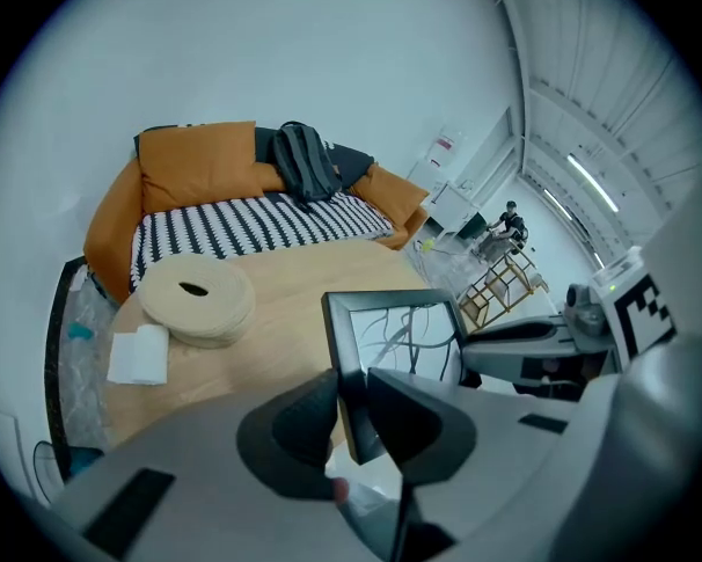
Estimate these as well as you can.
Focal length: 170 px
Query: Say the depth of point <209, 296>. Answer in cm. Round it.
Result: Point <209, 296> sits about 25 centimetres away.
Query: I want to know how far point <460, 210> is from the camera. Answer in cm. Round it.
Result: Somewhere near 222 centimetres.
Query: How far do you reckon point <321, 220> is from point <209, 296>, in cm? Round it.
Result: Best guess: 65 centimetres.
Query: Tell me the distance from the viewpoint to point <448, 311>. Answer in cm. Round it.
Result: That's 16 centimetres.
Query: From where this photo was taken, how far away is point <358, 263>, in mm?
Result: I'd say 604 millimetres.
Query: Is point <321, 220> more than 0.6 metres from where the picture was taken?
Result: Yes.
